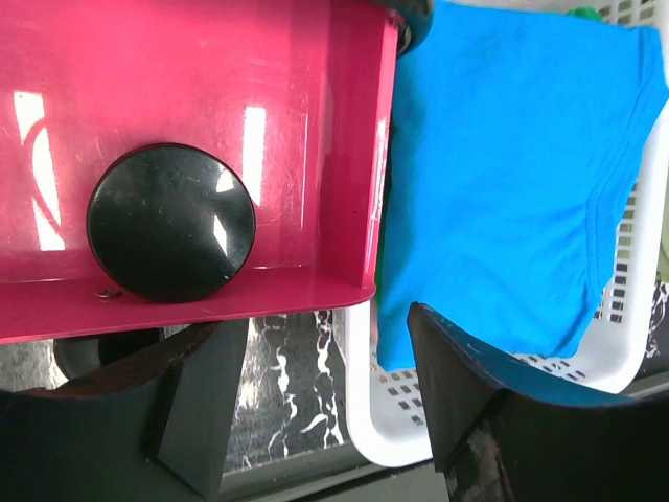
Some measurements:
sensor-to-spot at column 459, row 158 distance: 228 millimetres
the spot at column 47, row 248 distance to camera: 128 millimetres
depth of the spot at column 463, row 307: 251 millimetres
the spot at column 559, row 186 depth value: 270 millimetres
